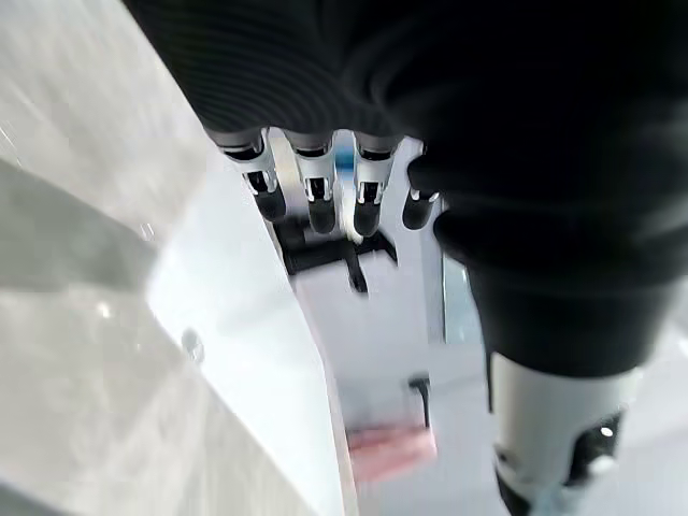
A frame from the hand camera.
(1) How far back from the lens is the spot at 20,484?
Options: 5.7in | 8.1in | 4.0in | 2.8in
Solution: 4.0in
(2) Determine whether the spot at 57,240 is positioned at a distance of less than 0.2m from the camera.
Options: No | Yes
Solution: Yes
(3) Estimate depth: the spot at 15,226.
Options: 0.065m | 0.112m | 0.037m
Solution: 0.112m
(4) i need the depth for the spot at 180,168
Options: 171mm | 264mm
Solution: 264mm
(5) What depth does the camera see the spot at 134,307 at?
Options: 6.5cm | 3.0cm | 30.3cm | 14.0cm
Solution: 14.0cm
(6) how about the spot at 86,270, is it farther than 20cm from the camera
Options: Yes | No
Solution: No
